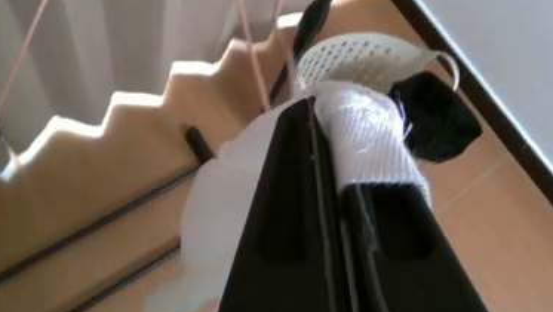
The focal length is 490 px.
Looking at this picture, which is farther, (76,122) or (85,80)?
(76,122)

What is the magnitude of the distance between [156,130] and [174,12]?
378 mm

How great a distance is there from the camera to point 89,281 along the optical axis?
3.983 feet

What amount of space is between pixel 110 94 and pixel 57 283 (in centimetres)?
51.1

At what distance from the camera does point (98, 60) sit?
1.170 meters

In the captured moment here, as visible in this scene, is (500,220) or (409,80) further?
(500,220)

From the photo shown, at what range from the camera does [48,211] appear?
1250 mm

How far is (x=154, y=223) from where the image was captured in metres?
1.305

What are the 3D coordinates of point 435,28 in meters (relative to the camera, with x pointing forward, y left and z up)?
(1.740, -0.581, 0.466)

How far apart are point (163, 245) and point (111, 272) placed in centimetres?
14.1

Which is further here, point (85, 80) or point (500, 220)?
point (500, 220)

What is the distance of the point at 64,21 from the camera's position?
94.9cm

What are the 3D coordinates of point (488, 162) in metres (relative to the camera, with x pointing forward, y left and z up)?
(1.664, -0.737, -0.022)

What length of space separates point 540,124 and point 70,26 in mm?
1438

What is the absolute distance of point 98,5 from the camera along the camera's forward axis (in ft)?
3.344

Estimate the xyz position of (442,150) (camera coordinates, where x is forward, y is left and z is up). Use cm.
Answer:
(120.0, -41.5, 1.4)

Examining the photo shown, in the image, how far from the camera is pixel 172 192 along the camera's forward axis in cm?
134.7

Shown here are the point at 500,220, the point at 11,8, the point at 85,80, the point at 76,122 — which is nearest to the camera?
the point at 11,8

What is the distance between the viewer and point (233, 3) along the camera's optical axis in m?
1.293

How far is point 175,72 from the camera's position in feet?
4.871

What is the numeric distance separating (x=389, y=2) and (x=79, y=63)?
121.5 cm

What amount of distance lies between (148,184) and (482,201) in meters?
1.070

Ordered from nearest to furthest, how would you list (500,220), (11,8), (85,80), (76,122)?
(11,8) → (85,80) → (76,122) → (500,220)
